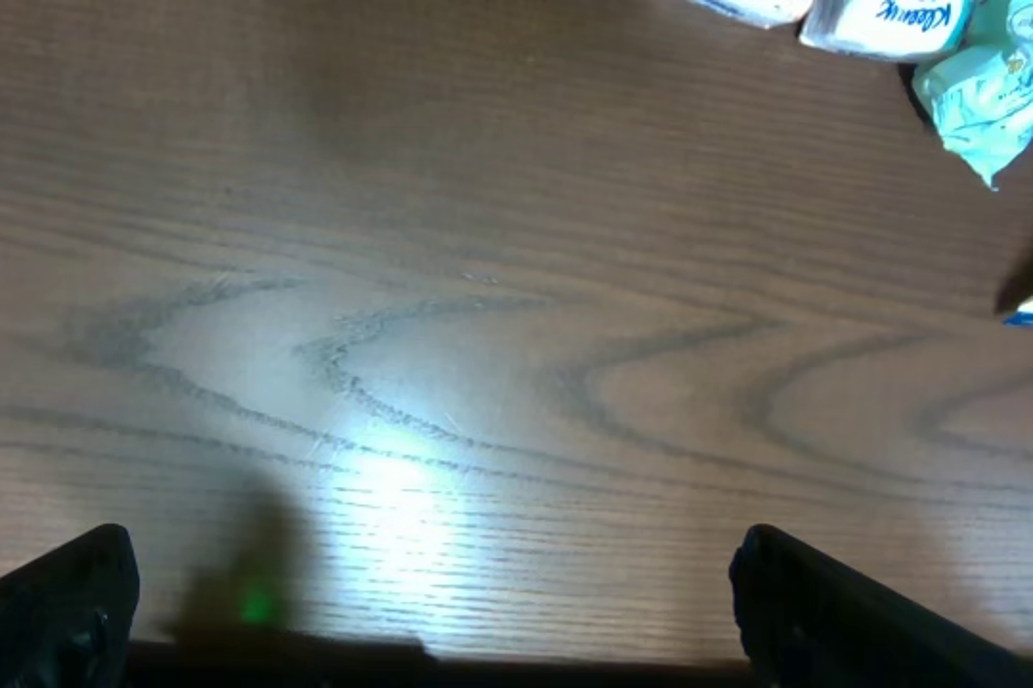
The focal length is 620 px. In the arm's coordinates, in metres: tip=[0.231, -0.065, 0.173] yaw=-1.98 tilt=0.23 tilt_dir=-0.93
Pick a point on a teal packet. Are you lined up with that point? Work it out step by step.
Teal packet: at (974, 88)
Spot straight below the gripper: (378, 313)
Gap right in the picture ≈ 0.231 m
Gap up in the picture ≈ 0.094 m
Picture right, in the arm's axes = (cos(yaw), sin(yaw)) = (cos(-1.98), sin(-1.98)) = (-0.398, -0.917)
Picture up, in the arm's axes = (-sin(yaw), cos(yaw)) = (0.917, -0.398)
Move = gap right × picture right + gap up × picture up = 0.231 × (-0.398, -0.917) + 0.094 × (0.917, -0.398) = (-0.006, -0.249) m
Goal = tip + move = (0.231, -0.065) + (-0.006, -0.249) = (0.225, -0.314) m
Distance to move = √((-0.006)² + (-0.249)²) = 0.249 m
Lined up (within 0.02 m)? 0.249 ≥ 0.02, so no
